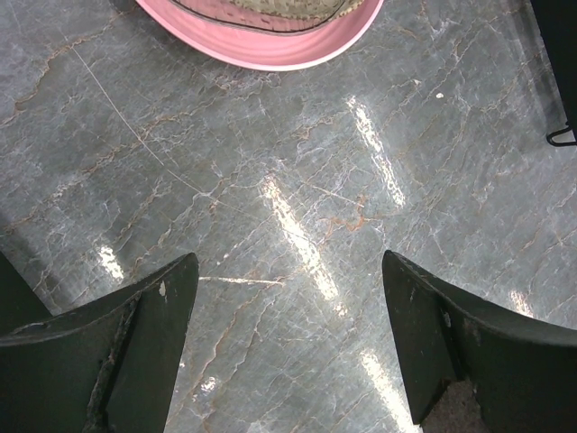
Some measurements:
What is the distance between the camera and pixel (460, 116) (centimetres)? Around 32.0 cm.
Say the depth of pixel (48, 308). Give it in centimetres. Around 21.0 cm.
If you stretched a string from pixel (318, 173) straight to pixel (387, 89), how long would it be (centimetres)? Around 9.3 cm.
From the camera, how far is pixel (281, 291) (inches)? Around 10.5 in.
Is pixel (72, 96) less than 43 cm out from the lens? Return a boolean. True
